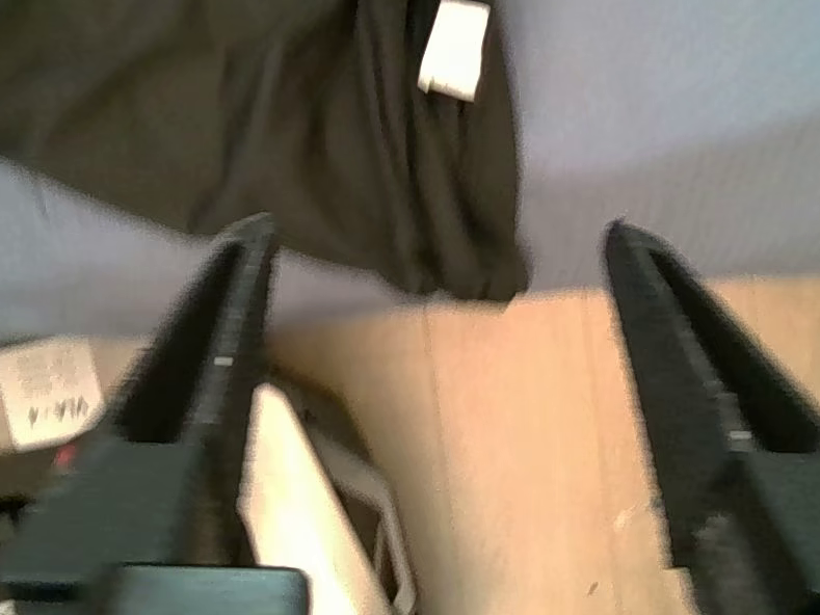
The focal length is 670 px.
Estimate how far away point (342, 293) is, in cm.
31.4
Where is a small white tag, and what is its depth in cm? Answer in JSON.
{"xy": [453, 52], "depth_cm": 26.6}
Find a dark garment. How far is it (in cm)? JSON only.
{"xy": [154, 24], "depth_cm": 26.6}
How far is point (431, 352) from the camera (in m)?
0.908
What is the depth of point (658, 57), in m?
0.262
